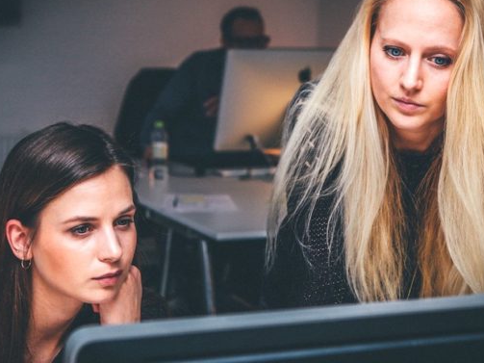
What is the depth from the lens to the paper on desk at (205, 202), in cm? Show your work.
Edges: (164, 203), (235, 203)
Real span parallel to the image plane ≈ 23.9 cm
Apparent span = 235 − 164 = 71 px
Focal length ≈ 790 px
Distance = focal length × real span ÷ apparent span = 790 × 23.9 ÷ 71 = 265.9 cm
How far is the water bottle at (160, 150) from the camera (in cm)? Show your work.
Edges: (160, 120), (158, 180)
Real span parallel to the image plane ≈ 24.9 cm
Apparent span = √((160 − 158)² + (180 − 120)²) = 60 px
Distance = focal length × real span ÷ apparent span = 790 × 24.9 ÷ 60 = 327.9 cm
